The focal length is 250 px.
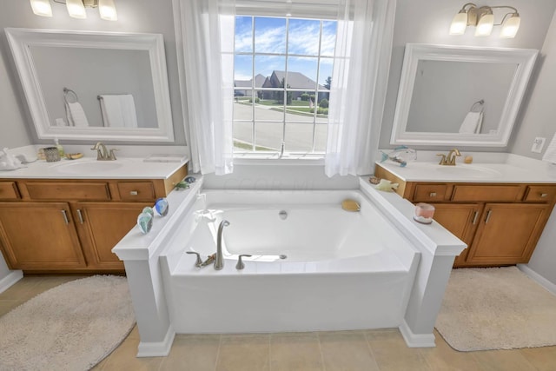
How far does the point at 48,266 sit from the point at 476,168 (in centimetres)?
362

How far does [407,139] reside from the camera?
7.34 feet

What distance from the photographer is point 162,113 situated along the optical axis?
6.72 feet

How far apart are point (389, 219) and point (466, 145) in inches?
49.2

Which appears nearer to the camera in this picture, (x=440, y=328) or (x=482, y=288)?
(x=440, y=328)

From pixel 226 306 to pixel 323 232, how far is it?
3.50 feet

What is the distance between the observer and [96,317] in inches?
64.3

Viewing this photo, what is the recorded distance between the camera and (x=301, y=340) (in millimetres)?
1506

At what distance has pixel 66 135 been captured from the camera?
6.82ft

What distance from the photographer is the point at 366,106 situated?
6.57ft

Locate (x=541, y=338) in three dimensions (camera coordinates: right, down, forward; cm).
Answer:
(165, 96, 154)

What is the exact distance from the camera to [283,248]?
218 cm

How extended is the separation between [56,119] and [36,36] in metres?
0.60

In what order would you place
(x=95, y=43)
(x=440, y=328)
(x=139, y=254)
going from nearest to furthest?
(x=139, y=254) < (x=440, y=328) < (x=95, y=43)

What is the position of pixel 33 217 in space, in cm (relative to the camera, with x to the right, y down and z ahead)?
(-176, 23, 178)

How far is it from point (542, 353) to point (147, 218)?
2.42 meters

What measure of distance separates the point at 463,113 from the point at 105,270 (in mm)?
3341

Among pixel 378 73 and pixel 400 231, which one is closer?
pixel 400 231

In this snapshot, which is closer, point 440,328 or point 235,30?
point 440,328

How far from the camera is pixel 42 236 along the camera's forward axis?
1825mm

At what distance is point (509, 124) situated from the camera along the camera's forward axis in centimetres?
223

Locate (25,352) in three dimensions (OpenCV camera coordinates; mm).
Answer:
(-1440, 952, 1409)

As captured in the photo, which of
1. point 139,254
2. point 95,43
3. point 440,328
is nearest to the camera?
point 139,254
